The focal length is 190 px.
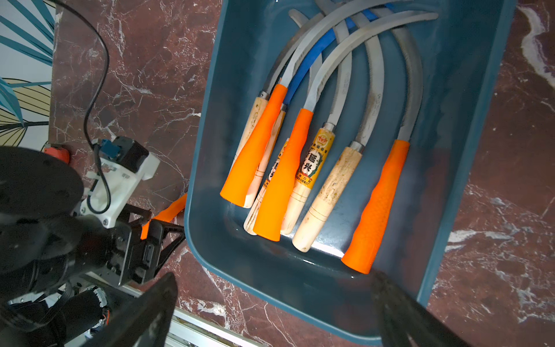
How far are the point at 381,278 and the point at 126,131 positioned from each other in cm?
44.2

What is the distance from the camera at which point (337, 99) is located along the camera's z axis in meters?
0.23

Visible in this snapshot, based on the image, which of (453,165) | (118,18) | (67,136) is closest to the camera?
(453,165)

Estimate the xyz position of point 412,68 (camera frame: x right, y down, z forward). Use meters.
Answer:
(0.155, -0.106, 0.216)

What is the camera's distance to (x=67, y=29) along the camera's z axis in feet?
1.39

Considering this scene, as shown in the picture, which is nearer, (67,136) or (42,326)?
(42,326)

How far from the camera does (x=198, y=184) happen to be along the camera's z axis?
0.24 metres

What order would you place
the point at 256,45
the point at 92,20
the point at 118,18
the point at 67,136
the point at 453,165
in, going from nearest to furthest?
the point at 453,165, the point at 256,45, the point at 118,18, the point at 92,20, the point at 67,136

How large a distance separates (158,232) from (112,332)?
0.19 metres

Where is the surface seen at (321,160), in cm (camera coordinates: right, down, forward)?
(5.7, -1.1, 22.9)

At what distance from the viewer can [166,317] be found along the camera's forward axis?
0.09 m

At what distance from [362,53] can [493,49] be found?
0.12 m

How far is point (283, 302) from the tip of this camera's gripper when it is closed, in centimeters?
12.4

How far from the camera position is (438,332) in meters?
0.06

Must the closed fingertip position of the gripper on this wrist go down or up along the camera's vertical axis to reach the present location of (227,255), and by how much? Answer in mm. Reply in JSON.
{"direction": "down", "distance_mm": 47}

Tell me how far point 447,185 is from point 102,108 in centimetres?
54.7

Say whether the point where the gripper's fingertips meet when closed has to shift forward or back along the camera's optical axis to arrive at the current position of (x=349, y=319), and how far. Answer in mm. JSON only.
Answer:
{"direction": "forward", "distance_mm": 93}

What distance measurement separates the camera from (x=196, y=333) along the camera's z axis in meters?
0.32

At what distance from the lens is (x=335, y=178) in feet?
0.73

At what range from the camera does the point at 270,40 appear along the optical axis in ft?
0.89

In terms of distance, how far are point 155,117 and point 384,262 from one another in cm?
39.7

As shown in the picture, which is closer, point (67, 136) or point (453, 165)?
point (453, 165)

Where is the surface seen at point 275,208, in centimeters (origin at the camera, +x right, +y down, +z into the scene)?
(0.4, 3.9, 21.9)

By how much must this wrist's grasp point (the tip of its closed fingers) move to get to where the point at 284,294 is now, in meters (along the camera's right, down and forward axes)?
(0.012, 0.071, 0.110)

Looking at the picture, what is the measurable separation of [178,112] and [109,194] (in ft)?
0.55

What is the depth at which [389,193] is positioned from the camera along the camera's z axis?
21.5 centimetres

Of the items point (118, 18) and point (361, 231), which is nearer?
point (361, 231)
